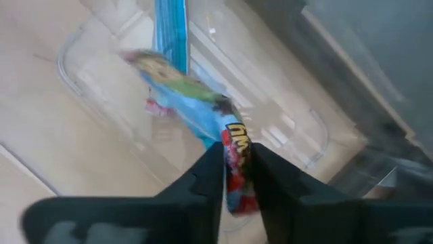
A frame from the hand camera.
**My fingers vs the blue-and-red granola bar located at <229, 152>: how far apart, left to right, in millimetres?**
left 5 millimeters

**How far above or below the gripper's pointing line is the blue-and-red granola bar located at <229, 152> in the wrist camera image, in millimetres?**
up 8 millimeters

